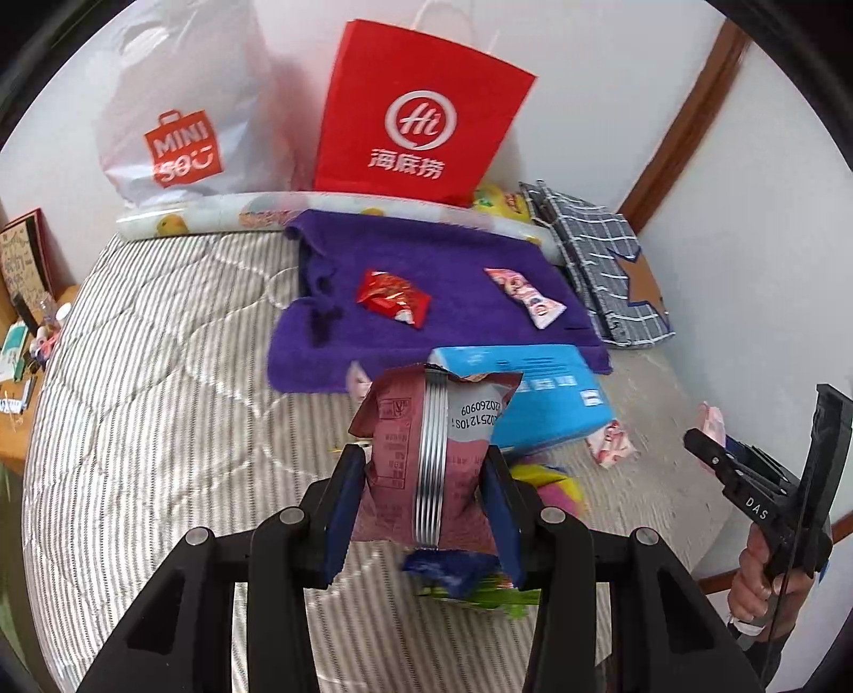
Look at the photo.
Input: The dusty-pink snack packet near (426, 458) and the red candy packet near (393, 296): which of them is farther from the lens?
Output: red candy packet
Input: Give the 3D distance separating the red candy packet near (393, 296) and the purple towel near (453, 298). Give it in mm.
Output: 89
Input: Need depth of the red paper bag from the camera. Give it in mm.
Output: 305
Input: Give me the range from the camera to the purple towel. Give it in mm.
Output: 361
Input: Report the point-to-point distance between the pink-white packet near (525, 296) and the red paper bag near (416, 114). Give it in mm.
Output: 262
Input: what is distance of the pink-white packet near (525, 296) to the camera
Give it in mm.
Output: 366
